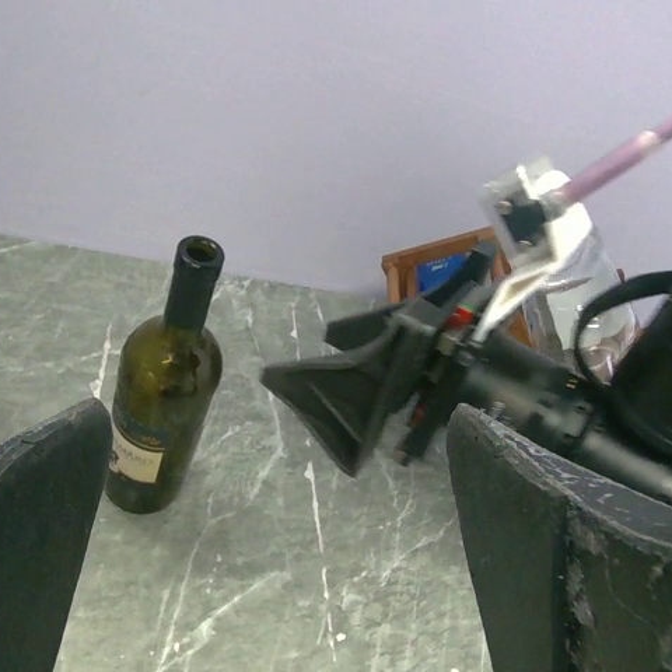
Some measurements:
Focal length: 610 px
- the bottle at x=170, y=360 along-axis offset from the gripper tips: 16.8 centimetres
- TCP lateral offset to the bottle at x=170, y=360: left 8.6 centimetres
